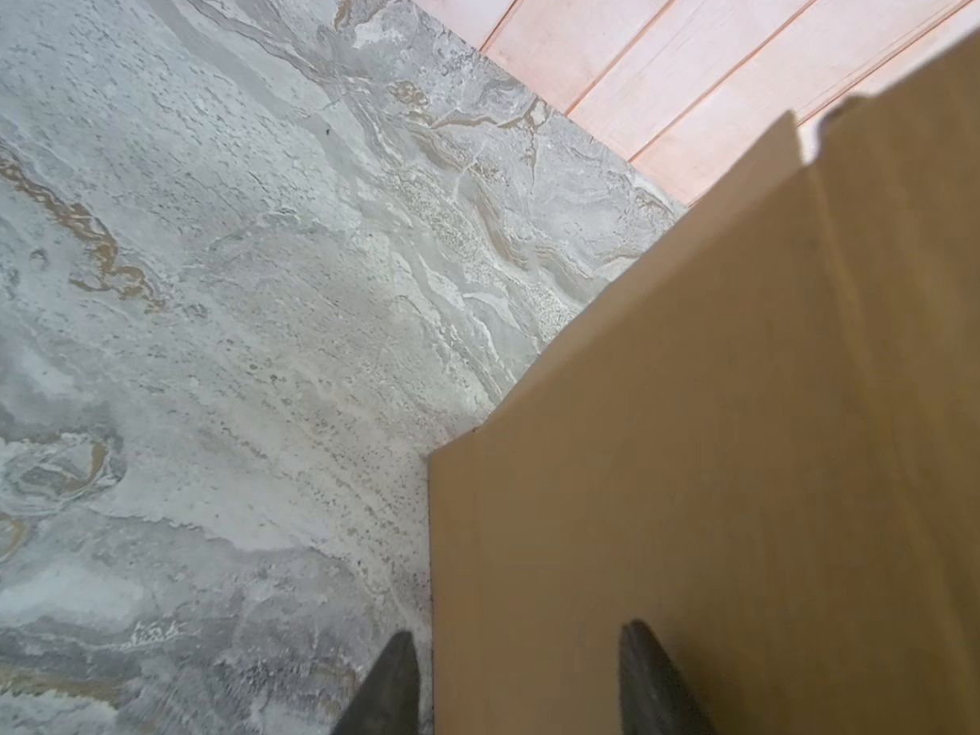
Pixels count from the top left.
### My camera shows the brown cardboard box at pixel x=974, y=331; should I move up or down in this frame to point straight at it?
Options: down | up
up

### Say whether the arm needs to shift left or right to align with the brown cardboard box at pixel x=974, y=331.
Options: left | right
right

